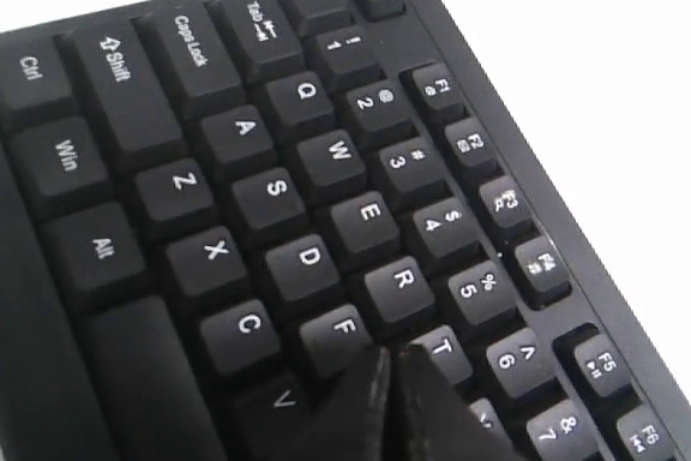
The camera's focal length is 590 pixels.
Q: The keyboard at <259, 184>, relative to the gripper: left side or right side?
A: left
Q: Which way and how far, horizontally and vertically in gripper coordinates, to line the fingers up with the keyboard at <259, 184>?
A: left by 3.1 cm and up by 3.9 cm
